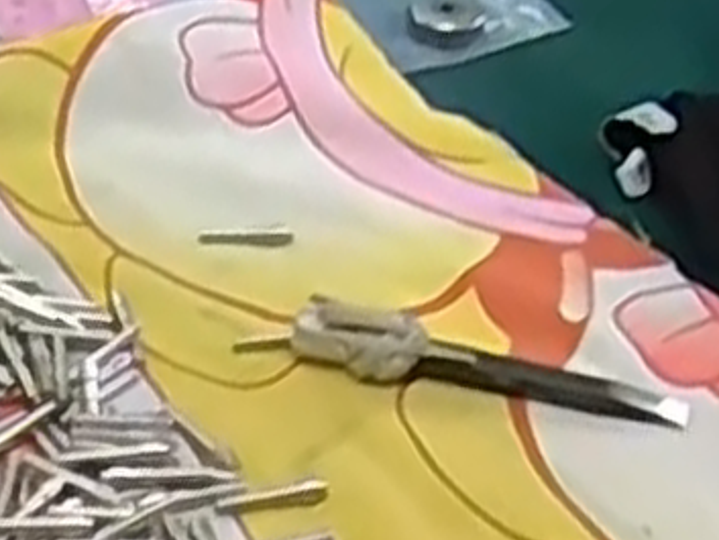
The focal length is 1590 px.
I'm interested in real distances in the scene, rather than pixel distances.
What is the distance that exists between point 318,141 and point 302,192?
0.090 ft

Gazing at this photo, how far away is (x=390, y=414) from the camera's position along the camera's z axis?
436 millimetres

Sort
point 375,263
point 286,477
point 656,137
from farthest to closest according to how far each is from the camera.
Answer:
point 656,137
point 375,263
point 286,477

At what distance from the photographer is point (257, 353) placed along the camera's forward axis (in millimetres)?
451

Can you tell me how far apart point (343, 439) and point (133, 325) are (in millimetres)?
70

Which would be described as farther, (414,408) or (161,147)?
(161,147)

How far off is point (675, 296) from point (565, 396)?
0.212ft

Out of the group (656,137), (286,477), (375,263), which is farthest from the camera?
(656,137)

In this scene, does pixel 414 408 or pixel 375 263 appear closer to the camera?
pixel 414 408

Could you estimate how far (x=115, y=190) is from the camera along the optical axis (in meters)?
0.504

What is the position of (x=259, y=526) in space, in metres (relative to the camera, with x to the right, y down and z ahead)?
(-0.025, 0.065, 0.402)

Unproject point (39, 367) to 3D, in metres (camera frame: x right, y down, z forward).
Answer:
(-0.087, 0.027, 0.427)

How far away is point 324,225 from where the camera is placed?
0.501 m

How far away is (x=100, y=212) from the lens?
49.2 centimetres

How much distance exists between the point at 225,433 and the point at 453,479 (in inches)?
2.41

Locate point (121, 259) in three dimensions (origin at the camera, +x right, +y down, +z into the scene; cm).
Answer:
(-7.2, -0.3, 47.5)

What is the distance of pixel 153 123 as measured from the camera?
0.521 m

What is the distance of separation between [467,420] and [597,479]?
38 millimetres

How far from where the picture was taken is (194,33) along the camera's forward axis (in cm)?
54.8

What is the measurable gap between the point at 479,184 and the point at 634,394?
104 millimetres

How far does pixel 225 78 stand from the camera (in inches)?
21.19

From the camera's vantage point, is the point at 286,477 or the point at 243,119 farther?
the point at 243,119

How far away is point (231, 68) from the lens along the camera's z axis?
1.784 feet
